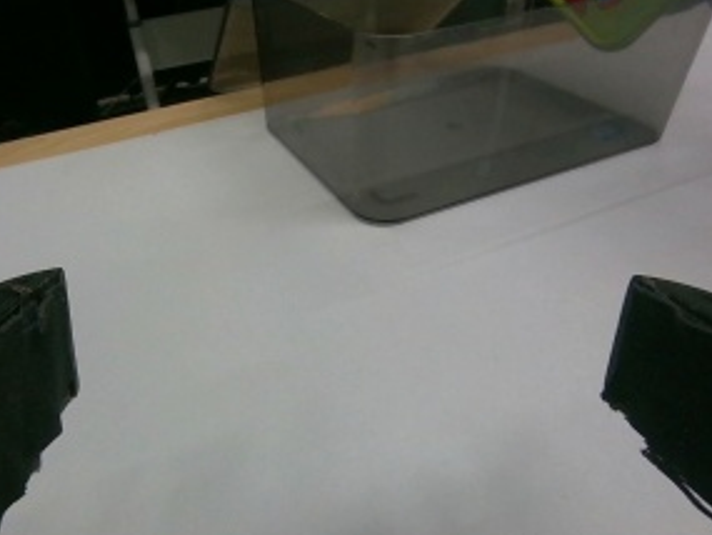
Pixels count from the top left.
The range from the camera to the surface at 685,158 is 35.8 centimeters.
The range from the camera to the surface at 600,513 is 17.8 centimeters.
The range from the camera to the surface at 475,421 is 20.3 centimeters.
